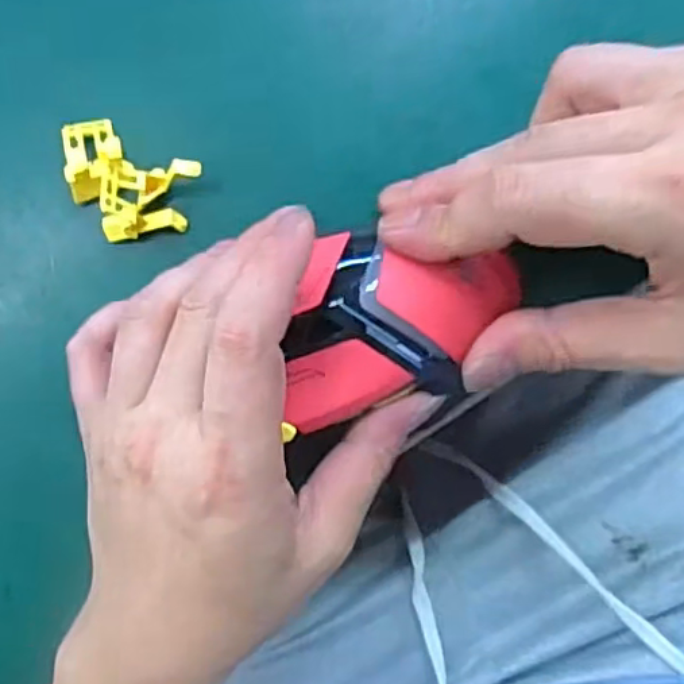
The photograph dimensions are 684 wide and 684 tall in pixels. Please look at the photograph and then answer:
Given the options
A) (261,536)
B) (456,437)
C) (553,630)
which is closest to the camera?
(261,536)

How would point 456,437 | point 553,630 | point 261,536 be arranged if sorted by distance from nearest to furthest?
point 261,536 < point 553,630 < point 456,437

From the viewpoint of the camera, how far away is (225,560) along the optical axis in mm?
235

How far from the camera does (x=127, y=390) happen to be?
0.247m

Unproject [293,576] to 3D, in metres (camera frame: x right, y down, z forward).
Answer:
(-0.016, 0.077, 0.250)

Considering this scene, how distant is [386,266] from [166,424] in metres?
0.087

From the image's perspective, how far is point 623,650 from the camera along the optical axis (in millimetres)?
402

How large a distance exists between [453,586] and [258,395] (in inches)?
9.70

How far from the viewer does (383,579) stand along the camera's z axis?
43.1cm

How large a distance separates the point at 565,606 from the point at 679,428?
0.109 meters

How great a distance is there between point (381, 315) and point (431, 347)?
2.0 centimetres

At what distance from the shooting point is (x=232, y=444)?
0.226 metres

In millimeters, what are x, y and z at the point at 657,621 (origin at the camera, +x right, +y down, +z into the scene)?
(151, 139, 408)

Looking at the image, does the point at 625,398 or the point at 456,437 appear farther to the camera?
the point at 456,437

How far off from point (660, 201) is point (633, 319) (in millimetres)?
46

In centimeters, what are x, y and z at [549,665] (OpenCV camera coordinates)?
(10.2, 16.6, 41.0)

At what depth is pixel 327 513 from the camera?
26.4cm

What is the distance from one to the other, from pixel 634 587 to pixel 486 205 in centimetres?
26.2

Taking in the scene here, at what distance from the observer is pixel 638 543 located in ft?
1.409

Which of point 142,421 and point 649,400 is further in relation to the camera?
point 649,400

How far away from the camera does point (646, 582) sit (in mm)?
420

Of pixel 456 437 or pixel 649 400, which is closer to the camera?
pixel 649 400

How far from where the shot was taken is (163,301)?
0.251 meters
